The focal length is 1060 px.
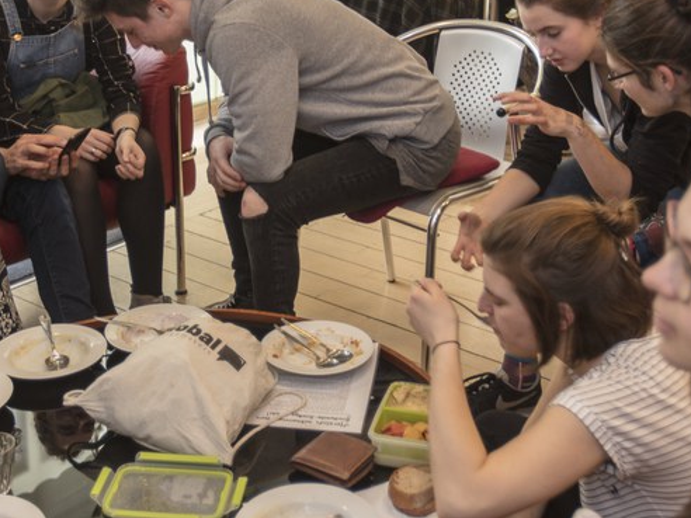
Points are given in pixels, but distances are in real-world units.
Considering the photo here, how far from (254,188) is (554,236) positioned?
1.22 metres

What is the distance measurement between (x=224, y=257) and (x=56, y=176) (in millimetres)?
938

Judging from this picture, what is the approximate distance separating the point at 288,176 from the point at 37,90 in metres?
0.85

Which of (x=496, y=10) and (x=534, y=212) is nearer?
(x=534, y=212)

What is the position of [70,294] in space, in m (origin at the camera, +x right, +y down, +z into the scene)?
(-0.74, 0.09, 2.83)

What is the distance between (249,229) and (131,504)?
3.83 feet

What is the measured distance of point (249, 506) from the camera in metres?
1.60

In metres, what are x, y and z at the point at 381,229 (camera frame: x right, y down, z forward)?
(0.13, -0.10, 3.78)

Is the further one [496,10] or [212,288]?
[496,10]

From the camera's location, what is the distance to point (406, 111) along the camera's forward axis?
2.68m

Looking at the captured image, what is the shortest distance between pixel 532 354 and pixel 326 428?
398 mm

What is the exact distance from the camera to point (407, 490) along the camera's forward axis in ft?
5.33

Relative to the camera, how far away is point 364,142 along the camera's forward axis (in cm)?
272

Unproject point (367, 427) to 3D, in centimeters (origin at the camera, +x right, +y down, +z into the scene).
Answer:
(4, 30, 188)

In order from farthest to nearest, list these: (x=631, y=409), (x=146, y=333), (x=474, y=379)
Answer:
(x=474, y=379)
(x=146, y=333)
(x=631, y=409)

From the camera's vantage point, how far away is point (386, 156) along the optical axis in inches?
107

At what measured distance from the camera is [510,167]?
8.95ft

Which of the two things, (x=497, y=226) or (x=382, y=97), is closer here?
(x=497, y=226)

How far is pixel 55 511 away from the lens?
5.41ft

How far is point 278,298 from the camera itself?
2.78 m

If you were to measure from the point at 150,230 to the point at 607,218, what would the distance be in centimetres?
169

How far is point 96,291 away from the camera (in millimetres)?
2922

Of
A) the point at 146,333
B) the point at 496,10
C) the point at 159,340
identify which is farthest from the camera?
the point at 496,10
